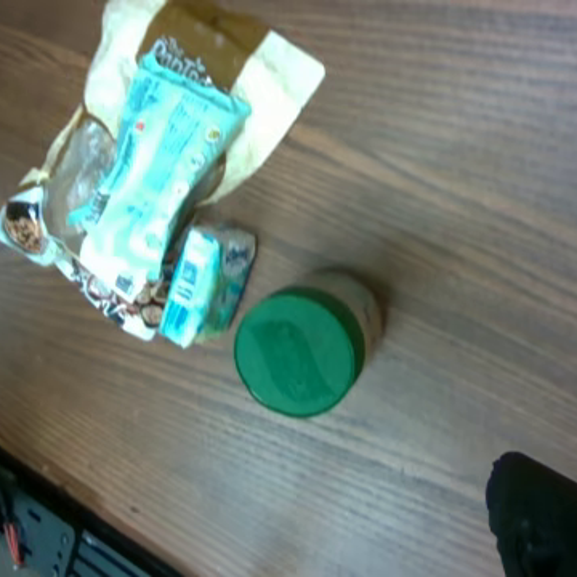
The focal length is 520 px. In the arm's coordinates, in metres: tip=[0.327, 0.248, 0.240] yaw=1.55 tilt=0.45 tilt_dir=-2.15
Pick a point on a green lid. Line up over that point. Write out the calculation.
Green lid: at (300, 345)
Going straight down, the gripper lands at: (396, 273)
Gap right in the picture ≈ -0.036 m
Gap up in the picture ≈ -0.026 m
Picture right, in the arm's axes = (cos(yaw), sin(yaw)) = (cos(1.55), sin(1.55)) = (0.021, 1.000)
Picture up, in the arm's axes = (-sin(yaw), cos(yaw)) = (-1.000, 0.021)
Move = gap right × picture right + gap up × picture up = -0.036 × (0.021, 1.000) + (-0.026) × (-1.000, 0.021) = (0.025, -0.037) m
New position = tip + move = (0.327, 0.248) + (0.025, -0.037) = (0.352, 0.211) m
Distance to move = √(0.025² + (-0.037)²) = 0.045 m
Lined up to begin with (within 0.02 m)? 0.045 ≥ 0.02, so no
